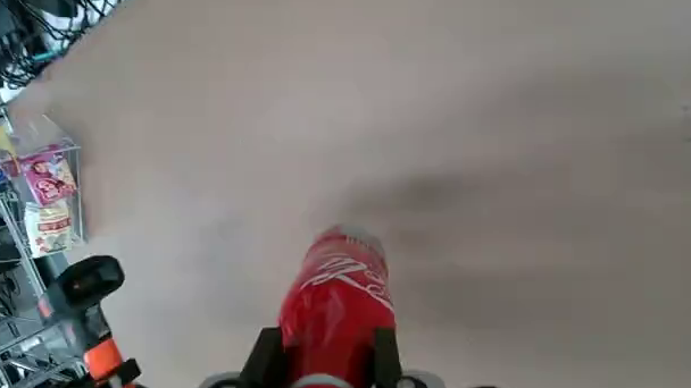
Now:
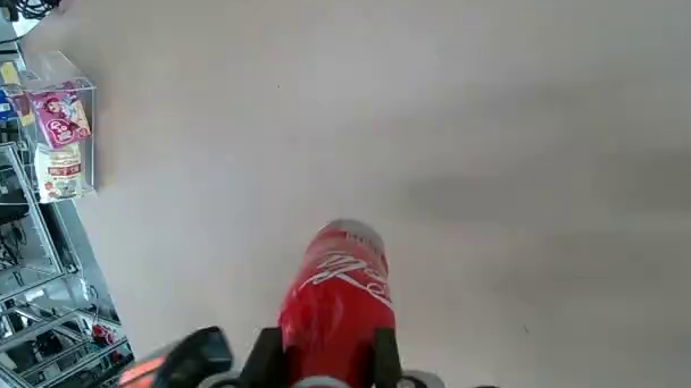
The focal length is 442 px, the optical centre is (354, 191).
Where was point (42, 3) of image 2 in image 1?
[26, 73]
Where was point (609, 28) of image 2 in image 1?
[499, 86]
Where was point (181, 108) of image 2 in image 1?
[158, 163]
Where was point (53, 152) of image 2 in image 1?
[42, 209]
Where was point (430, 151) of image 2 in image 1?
[372, 192]
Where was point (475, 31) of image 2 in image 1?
[396, 90]
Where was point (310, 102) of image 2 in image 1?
[269, 154]
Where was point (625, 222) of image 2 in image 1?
[535, 245]
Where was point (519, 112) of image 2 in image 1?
[440, 157]
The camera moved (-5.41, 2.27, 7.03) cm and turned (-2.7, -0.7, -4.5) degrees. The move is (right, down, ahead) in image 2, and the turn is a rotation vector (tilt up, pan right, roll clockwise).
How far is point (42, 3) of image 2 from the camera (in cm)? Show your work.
Match in image 1: (26, 73)
Lens distortion: small
Corrected for the turn = (26, 73) rotated by (2.7, 0.7, 4.5) degrees = (41, 26)
Disparity in y = 26 − 3 = 23 px
Pixels from centre = 26 − 191 = -165 px
Depth = (focal length × move down − pixels from centre × move ahead) / disparity = (442 × 2.27 − (-165) × 7.03) / 23 = (1003.34 − (-1159.95)) / 23 = 2163.29 / 23 = 94.1 cm
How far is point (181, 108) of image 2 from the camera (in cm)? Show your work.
Match in image 1: (158, 163)
Lens distortion: small
Corrected for the turn = (158, 163) rotated by (2.7, 0.7, 4.5) degrees = (167, 127)
Disparity in y = 127 − 108 = 19 px
Pixels from centre = 127 − 191 = -64 px
Depth = (focal length × move down − pixels from centre × move ahead) / disparity = (442 × 2.27 − (-64) × 7.03) / 19 = (1003.34 − (-449.92)) / 19 = 1453.26 / 19 = 76.5 cm
